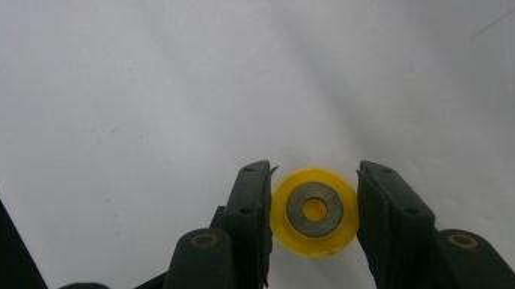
- I'm wondering whether the yellow disc is less wide than 6 centimetres.
A. No
B. Yes
- B. Yes
